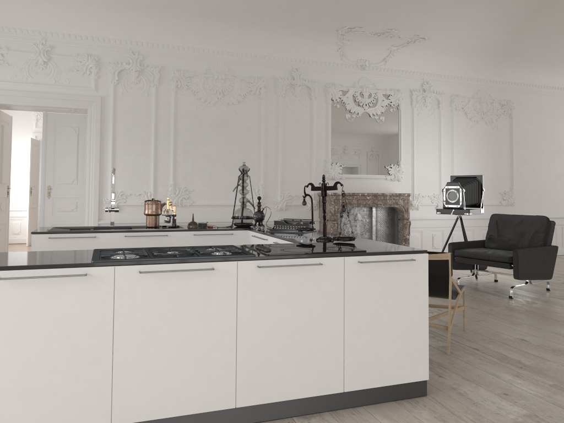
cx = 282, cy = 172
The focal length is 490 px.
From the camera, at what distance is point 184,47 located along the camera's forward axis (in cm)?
749

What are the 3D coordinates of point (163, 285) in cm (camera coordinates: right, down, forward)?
(-60, 57, 245)

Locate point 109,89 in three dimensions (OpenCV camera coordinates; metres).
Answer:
(-2.52, -1.21, 7.12)

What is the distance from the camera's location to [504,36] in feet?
26.1

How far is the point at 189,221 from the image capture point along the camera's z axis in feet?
24.3

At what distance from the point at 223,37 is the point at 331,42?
1.80 m

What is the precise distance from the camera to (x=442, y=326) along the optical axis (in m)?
3.82

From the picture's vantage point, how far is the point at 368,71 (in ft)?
28.1

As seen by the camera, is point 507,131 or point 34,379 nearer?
point 34,379

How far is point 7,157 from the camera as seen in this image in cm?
748

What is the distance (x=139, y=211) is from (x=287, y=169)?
2420mm

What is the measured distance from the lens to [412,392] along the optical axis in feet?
9.63

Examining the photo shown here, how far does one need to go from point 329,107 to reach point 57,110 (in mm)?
4275

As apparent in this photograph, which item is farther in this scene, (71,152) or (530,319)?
(71,152)

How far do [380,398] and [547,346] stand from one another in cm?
193

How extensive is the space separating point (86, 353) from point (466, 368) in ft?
8.42

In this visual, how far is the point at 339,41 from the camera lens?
8.12m

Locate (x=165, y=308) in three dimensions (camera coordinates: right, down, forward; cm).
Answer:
(-59, 68, 245)

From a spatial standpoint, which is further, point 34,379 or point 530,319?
point 530,319

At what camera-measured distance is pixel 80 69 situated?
698 cm

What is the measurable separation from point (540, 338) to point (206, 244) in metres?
3.05

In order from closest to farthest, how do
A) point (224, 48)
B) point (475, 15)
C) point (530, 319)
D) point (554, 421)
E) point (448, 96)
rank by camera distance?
point (554, 421) → point (530, 319) → point (475, 15) → point (224, 48) → point (448, 96)

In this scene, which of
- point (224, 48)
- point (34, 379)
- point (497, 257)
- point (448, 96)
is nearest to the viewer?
point (34, 379)
